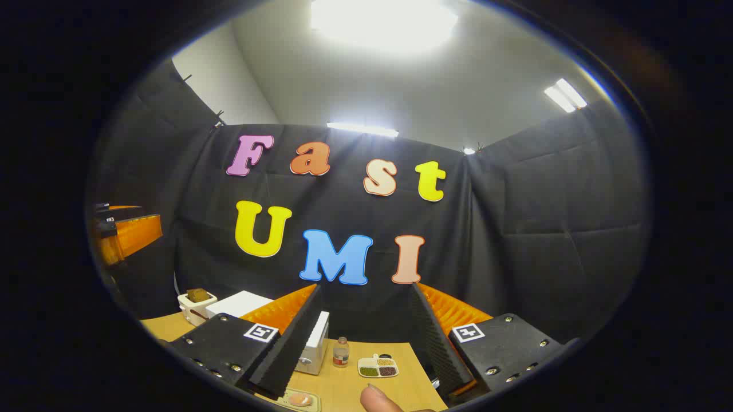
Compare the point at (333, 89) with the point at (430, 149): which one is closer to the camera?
point at (430, 149)
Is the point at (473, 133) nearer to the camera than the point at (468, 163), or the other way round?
point at (468, 163)
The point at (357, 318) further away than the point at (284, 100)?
No.
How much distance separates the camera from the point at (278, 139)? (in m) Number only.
0.938
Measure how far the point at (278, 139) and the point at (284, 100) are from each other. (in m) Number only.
1.806
